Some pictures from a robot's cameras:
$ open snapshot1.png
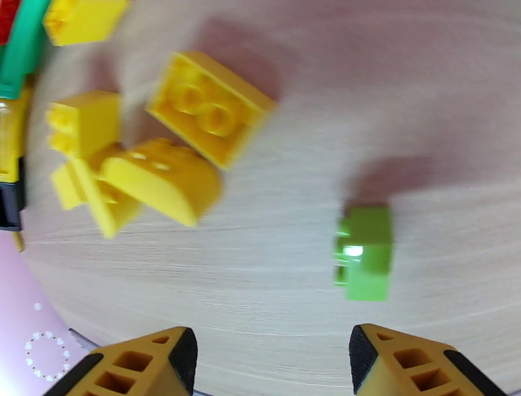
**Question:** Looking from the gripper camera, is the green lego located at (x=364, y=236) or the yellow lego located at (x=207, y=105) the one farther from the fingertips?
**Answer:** the yellow lego

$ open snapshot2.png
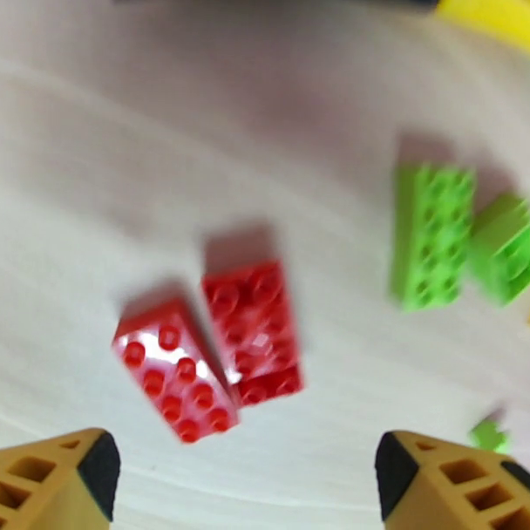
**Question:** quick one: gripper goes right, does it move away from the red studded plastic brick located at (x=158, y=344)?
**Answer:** yes

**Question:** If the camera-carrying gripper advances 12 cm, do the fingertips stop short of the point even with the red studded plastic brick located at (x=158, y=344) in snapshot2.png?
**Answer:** no

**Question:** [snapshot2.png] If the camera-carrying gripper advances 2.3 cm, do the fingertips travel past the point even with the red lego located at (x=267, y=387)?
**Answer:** no

